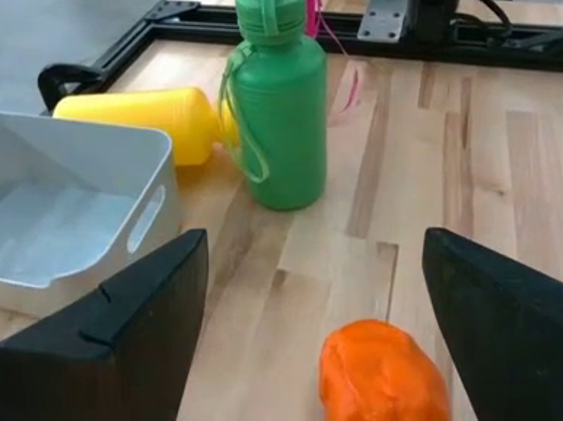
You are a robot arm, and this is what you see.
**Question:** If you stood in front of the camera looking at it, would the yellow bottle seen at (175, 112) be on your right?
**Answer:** Yes

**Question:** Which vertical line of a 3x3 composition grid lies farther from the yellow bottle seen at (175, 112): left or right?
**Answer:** Right

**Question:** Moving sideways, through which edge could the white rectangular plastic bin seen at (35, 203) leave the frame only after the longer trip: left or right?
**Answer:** Right

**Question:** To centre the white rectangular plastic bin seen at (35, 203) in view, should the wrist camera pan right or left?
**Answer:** Left

